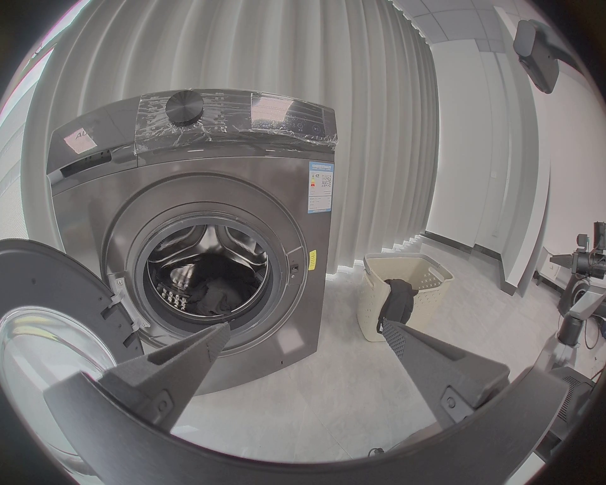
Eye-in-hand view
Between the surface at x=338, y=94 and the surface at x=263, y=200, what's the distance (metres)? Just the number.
0.900

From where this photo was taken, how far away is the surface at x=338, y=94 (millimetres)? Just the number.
717

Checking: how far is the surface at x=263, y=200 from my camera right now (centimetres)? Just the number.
30.1

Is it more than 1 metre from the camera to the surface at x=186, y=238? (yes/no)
No

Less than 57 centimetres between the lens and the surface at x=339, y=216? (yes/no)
No

